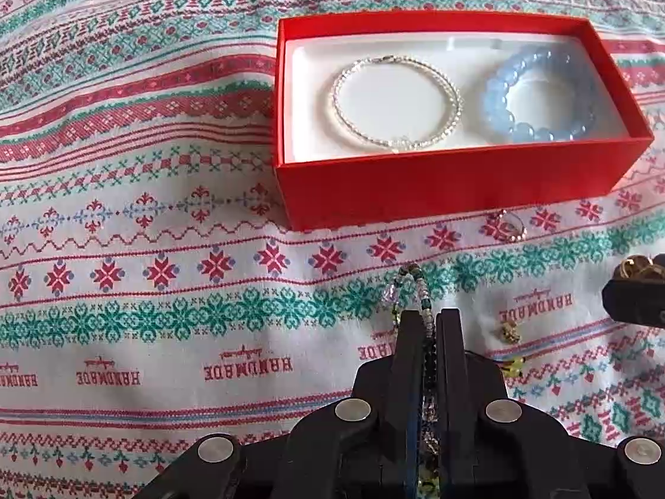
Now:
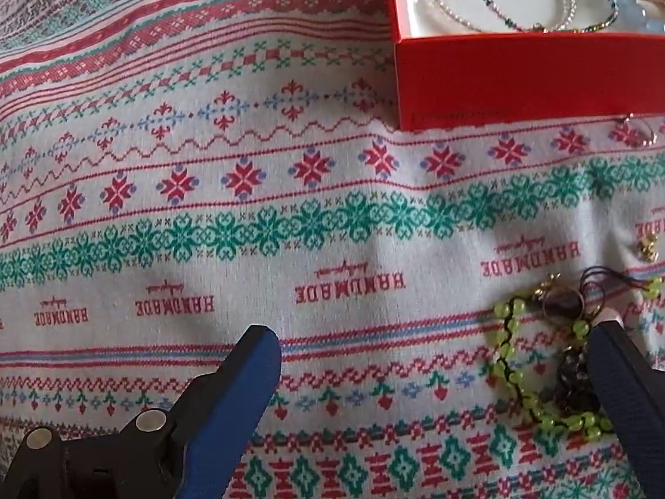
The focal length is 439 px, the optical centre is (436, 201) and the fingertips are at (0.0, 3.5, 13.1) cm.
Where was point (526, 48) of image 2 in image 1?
[392, 166]
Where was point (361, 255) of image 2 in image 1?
[256, 341]
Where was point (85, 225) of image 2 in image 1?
[32, 304]
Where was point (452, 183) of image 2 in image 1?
[334, 279]
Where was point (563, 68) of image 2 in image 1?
[428, 179]
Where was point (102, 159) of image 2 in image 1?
[45, 246]
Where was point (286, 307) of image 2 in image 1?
[197, 383]
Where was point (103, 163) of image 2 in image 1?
[45, 250]
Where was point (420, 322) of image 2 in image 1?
[305, 398]
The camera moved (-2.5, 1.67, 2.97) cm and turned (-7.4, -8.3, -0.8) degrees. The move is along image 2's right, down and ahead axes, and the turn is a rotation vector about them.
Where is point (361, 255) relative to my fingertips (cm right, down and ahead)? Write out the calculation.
In image 1: (256, 341)
Lens distortion: too large to triangulate
Estimated depth ≈ 15.7 cm
Right of the camera = (x - centre x) · depth / focal length = (361 - 436) · 15.7 / 439 = -2.7 cm
Down from the camera = (y - centre y) · depth / focal length = (255 - 201) · 15.7 / 439 = 1.9 cm
From the fingertips = (right, down, depth) - fingertips = (-2.7, 1.9, 15.7) - (0.0, 3.5, 13.1) = (-2.7, -1.6, 2.6) cm
Would closing now pinch that exact spot? no
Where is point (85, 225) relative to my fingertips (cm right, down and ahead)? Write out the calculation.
In image 1: (32, 304)
Lens distortion: too large to triangulate
Estimated depth ≈ 14.3 cm
Right of the camera ≈ -15.0 cm
Down from the camera ≈ 1.0 cm
From the fingertips = (right, down, depth) - fingertips = (-15.0, 1.0, 14.3) - (0.0, 3.5, 13.1) = (-15.0, -2.5, 1.2) cm
Would closing now pinch that exact spot? no
